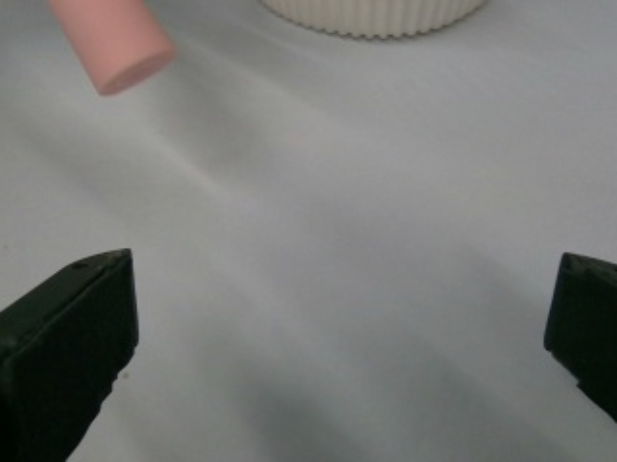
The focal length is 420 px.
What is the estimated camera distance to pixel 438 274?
0.136m

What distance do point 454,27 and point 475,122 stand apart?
7.4 cm

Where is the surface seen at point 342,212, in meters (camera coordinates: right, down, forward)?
(0.012, -0.007, 0.154)

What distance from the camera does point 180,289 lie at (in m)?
0.142

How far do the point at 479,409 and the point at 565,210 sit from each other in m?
0.077

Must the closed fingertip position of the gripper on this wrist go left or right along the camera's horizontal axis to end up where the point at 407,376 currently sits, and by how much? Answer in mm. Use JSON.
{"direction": "right", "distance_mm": 22}

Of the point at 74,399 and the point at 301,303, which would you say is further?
the point at 301,303

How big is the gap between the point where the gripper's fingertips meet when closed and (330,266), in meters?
0.029

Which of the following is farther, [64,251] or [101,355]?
[64,251]

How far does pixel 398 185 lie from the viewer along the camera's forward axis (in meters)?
0.159

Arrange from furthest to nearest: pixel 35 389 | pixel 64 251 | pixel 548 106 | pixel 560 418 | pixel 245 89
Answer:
pixel 245 89
pixel 548 106
pixel 64 251
pixel 560 418
pixel 35 389

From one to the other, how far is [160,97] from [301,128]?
3.05 inches

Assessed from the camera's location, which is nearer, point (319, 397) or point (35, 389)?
point (35, 389)

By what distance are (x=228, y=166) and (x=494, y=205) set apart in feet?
0.339

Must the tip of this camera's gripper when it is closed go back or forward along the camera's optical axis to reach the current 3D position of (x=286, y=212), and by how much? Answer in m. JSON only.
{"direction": "forward", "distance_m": 0.044}

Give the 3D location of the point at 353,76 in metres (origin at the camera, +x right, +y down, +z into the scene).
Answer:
(0.022, -0.074, 0.200)

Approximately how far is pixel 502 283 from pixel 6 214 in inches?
7.57

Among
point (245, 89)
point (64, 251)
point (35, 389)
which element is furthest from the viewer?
point (245, 89)

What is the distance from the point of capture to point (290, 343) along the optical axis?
12.7 cm

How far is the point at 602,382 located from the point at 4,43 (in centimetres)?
33.8

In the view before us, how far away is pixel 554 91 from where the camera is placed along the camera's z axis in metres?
0.182

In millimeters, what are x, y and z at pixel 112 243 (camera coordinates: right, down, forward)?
(-74, 5, 156)

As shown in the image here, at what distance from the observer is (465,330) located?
0.408 feet

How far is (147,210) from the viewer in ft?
0.538

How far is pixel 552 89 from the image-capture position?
0.183m

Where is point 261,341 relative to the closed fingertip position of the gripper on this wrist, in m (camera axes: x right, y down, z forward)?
(-0.021, 0.028, 0.016)

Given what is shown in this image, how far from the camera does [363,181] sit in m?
0.162
